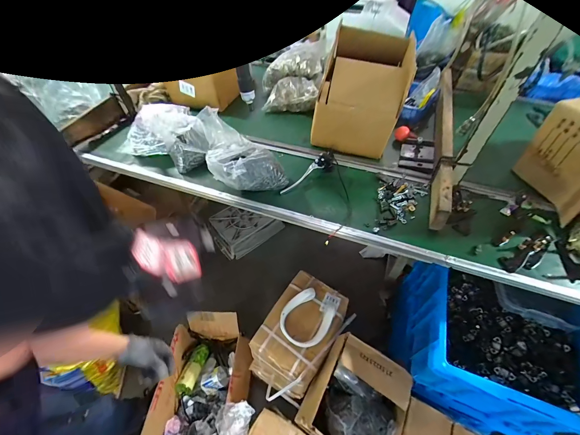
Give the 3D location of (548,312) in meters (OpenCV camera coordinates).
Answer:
(0.694, 0.256, 0.699)

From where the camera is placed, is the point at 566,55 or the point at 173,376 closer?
the point at 173,376

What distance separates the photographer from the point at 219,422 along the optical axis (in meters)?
0.864

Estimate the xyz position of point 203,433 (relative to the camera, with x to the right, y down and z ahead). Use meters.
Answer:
(-0.308, 0.770, 0.927)

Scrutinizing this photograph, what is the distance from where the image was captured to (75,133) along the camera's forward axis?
85.6 cm

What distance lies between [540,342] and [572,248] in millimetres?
258

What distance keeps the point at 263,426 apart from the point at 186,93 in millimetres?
1247

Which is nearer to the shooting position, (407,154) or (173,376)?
(407,154)

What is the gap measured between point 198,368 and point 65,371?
0.445m

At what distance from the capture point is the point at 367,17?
1017 mm

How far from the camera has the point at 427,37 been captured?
3.758ft

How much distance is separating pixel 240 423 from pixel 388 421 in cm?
46.8

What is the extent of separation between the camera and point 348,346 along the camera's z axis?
0.804 m

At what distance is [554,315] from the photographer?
69.2cm

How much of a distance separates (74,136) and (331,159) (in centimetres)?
83.9

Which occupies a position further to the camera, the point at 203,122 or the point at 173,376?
the point at 173,376

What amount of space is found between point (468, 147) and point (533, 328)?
20.33 inches

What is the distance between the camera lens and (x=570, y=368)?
2.114 ft

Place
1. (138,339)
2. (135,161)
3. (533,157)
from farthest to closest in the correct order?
1. (135,161)
2. (533,157)
3. (138,339)

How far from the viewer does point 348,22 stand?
3.290 feet

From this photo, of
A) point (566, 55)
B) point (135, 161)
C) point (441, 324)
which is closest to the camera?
point (441, 324)

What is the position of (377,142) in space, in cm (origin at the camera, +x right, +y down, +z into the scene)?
(28.2, -24.3, 83.9)

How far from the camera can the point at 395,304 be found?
1177mm
